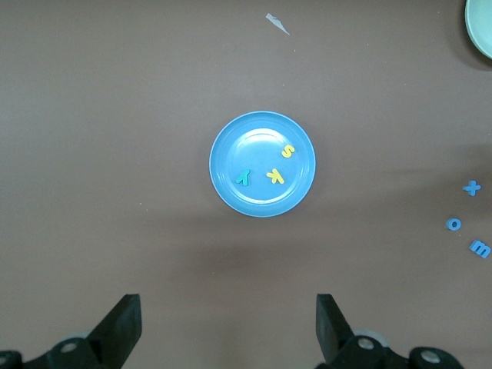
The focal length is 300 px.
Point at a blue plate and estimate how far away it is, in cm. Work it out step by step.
Location: (262, 154)
Edges: (209, 164), (314, 164)
Apparent span = 314 - 209 = 105 px
True span ~ 19.6 cm
Distance from the camera = focal length * true span / apparent span = 300 * 19.6 / 105 = 56.0 cm
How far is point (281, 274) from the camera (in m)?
0.604
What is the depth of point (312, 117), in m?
0.566
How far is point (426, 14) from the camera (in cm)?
54.1
